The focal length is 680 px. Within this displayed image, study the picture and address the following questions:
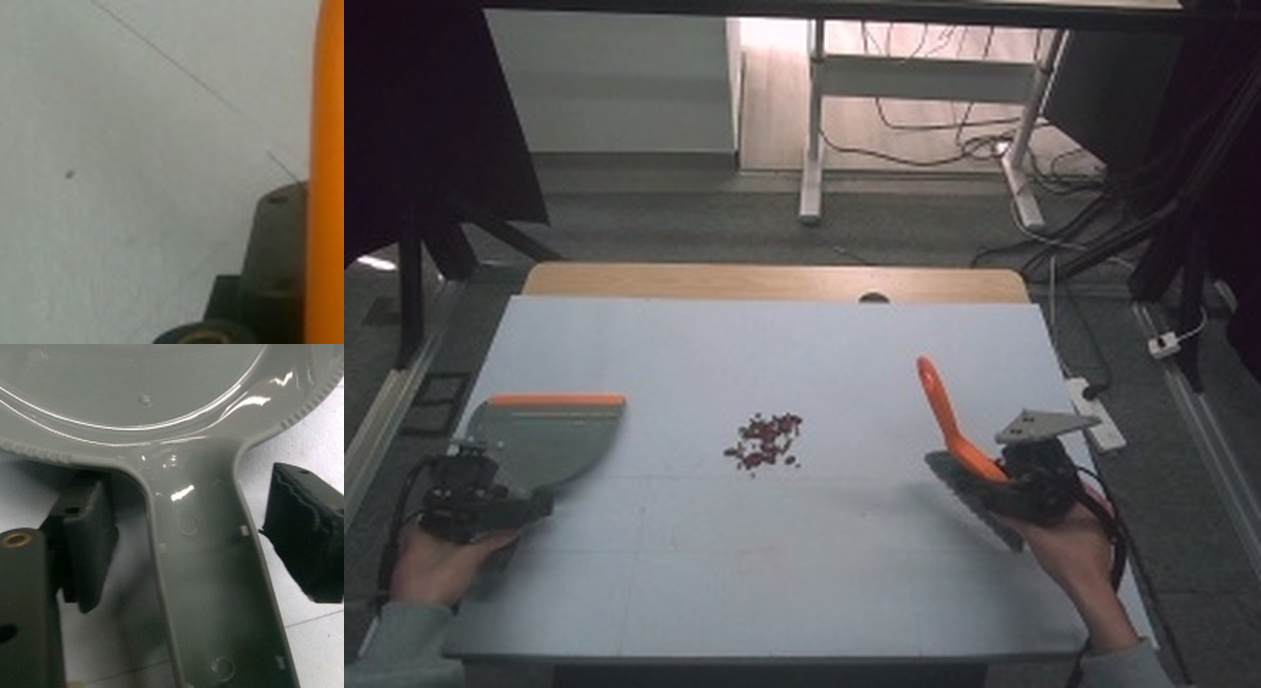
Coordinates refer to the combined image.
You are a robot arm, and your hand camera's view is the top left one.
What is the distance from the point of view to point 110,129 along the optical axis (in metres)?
0.21

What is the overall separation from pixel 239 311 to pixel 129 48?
160mm

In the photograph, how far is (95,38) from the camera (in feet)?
0.77

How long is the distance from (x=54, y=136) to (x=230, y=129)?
0.176 ft

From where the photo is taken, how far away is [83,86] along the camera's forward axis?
0.23m

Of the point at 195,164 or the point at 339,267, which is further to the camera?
the point at 195,164

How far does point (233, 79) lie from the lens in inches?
8.41

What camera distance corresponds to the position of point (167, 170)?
20.3 centimetres

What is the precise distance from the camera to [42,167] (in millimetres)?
214

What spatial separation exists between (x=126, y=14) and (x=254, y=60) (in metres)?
0.05

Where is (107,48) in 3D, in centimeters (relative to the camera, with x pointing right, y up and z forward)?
(-1.9, 4.0, 23.2)

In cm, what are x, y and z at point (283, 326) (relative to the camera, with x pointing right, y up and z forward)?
(1.3, -1.8, 7.9)

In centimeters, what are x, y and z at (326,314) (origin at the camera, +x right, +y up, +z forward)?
(1.6, -1.5, 6.8)

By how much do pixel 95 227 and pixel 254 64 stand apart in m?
0.07

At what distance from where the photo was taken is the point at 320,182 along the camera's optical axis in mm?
76

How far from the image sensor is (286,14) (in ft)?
0.73

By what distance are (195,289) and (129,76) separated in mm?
76

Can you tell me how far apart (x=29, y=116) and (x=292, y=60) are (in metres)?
0.08

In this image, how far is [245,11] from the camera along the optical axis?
226mm

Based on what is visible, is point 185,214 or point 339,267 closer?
point 339,267
